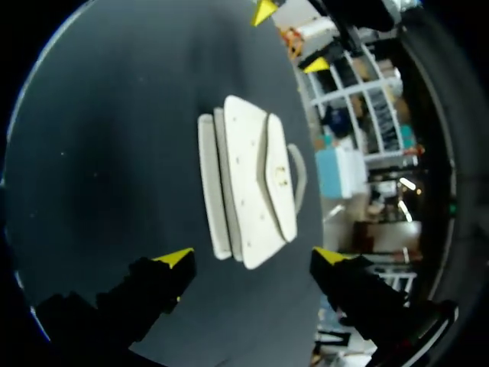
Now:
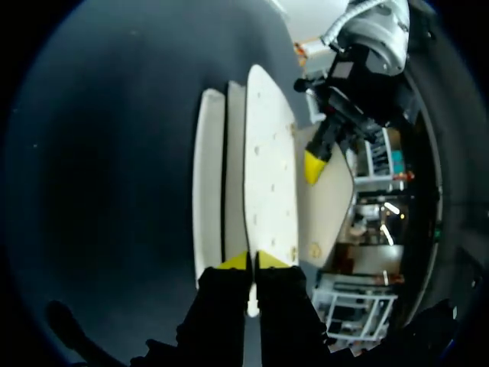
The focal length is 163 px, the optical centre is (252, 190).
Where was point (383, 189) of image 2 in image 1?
[395, 165]
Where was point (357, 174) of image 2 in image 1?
[367, 152]
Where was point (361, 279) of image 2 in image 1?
[380, 257]
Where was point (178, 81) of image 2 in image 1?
[182, 114]
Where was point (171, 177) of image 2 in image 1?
[190, 182]
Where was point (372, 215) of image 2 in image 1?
[389, 192]
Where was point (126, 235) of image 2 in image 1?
[166, 220]
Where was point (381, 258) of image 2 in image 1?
[401, 234]
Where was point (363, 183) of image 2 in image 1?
[374, 160]
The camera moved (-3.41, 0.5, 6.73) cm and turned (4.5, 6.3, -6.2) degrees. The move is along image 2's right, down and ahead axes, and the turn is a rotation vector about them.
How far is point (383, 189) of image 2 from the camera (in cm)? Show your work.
Match in image 1: (395, 165)
Lens distortion: too large to triangulate
Depth ≈ 230.1 cm
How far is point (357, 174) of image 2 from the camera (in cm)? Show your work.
Match in image 1: (367, 152)
Lens distortion: too large to triangulate
Depth ≈ 230.9 cm
